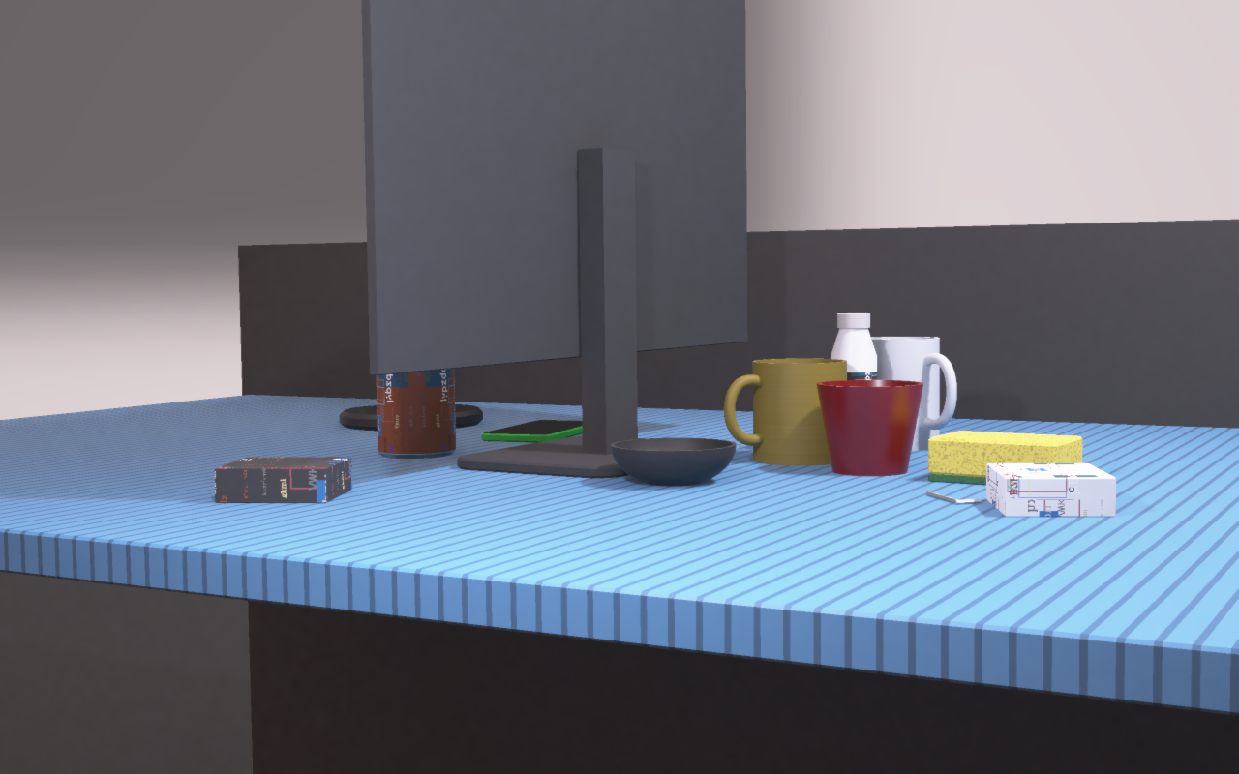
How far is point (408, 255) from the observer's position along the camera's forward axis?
1206 millimetres

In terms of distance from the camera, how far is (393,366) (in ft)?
3.92

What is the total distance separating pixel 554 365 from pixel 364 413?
37.2 cm

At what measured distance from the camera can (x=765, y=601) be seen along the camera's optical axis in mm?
815

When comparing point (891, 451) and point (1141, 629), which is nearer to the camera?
point (1141, 629)

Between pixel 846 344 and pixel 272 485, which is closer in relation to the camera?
pixel 272 485

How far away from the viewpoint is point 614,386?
1.42 meters

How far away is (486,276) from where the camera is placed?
4.237 feet

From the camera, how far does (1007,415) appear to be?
179.5 centimetres

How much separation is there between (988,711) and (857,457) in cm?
64.8

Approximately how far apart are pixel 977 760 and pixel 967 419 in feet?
1.30

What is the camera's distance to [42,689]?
3.20 metres

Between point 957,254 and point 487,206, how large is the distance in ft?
2.35

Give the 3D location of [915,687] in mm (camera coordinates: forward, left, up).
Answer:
(1870, -349, -354)

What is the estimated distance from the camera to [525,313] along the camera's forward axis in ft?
4.40

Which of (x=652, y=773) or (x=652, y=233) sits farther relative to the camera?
(x=652, y=773)

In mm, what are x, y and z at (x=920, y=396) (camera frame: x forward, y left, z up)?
(1320, -250, -8)
